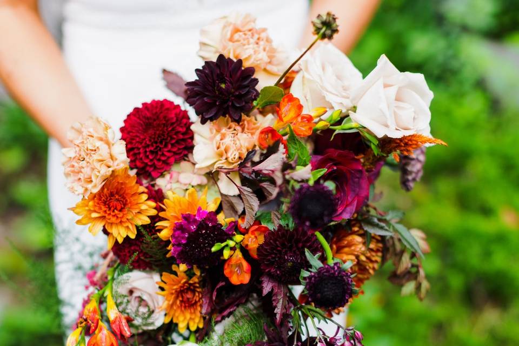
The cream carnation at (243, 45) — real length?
0.086 m
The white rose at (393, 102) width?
0.072 m
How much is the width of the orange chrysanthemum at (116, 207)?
0.069 m
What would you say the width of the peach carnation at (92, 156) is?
0.069 m
